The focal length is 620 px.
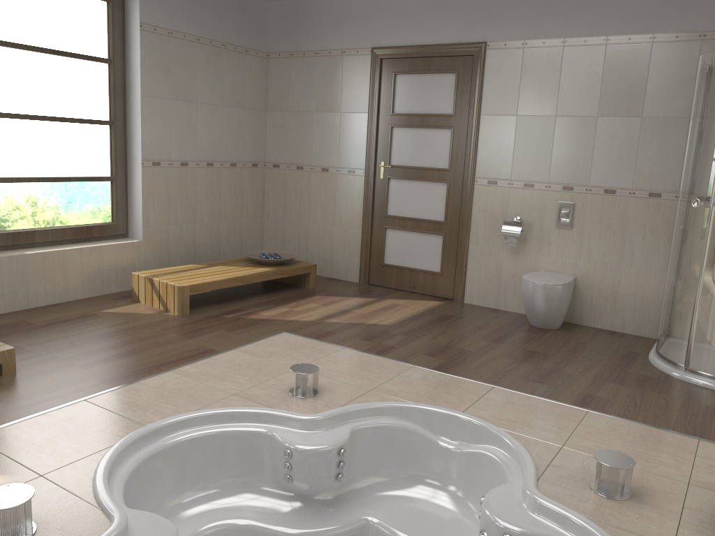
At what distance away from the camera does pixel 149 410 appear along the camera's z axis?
2880mm

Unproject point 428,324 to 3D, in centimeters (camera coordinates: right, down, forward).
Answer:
(53, 42, 459)

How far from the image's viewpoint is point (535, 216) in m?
4.88

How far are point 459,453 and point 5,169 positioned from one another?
3628 mm

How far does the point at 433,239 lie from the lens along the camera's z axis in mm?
5427

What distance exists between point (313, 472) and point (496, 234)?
2939 millimetres

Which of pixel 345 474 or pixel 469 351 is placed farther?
pixel 469 351

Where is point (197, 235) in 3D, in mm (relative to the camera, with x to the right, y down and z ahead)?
(-1471, -298, 5684)

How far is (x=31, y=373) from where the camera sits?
10.7 ft

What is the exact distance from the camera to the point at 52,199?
4.67 meters

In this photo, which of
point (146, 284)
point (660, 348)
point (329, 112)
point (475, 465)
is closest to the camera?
point (475, 465)

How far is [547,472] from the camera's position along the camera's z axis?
2503mm

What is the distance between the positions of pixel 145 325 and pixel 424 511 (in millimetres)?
2299

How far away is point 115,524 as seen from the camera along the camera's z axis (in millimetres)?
1989

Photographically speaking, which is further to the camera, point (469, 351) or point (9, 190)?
point (9, 190)

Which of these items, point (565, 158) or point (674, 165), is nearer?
point (674, 165)

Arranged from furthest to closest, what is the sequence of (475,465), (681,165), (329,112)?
(329,112) → (681,165) → (475,465)

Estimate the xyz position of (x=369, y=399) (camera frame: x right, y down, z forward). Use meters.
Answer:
(0.06, 0.67, 3.14)

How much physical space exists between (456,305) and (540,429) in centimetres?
235

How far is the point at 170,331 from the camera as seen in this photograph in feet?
13.4

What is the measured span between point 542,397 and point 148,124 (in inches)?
147

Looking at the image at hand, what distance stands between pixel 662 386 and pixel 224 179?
13.4ft

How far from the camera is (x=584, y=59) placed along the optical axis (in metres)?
4.53
